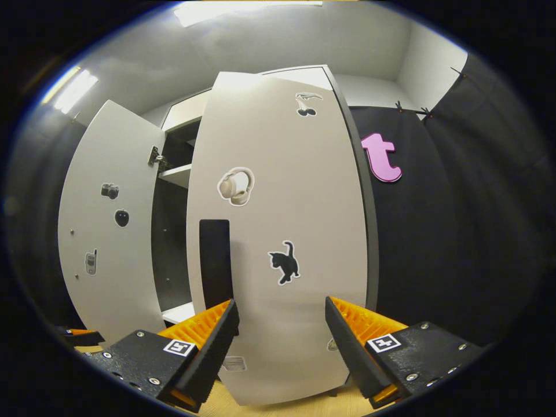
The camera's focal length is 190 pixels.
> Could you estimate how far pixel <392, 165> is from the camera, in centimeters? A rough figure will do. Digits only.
69
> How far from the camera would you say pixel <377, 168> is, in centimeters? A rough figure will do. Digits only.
70
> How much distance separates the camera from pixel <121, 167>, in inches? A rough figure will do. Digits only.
12
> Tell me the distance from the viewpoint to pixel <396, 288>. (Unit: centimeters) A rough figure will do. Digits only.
56
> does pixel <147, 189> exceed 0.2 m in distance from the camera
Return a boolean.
true
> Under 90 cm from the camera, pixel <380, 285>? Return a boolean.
true
